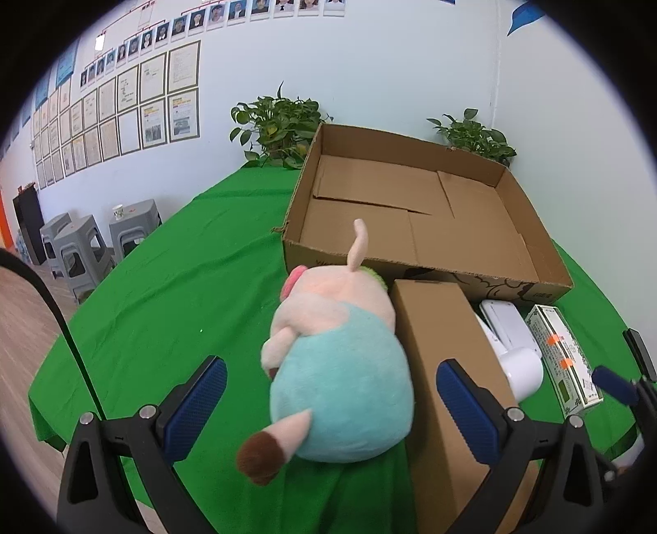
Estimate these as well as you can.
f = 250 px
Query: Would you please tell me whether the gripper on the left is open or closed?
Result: The gripper on the left is open.
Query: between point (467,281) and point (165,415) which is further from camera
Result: point (467,281)
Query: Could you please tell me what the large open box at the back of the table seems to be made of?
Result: Brown cardboard
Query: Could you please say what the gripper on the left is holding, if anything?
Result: Nothing
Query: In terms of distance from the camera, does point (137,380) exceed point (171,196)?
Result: No.
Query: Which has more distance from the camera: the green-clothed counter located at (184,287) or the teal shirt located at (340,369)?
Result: green-clothed counter
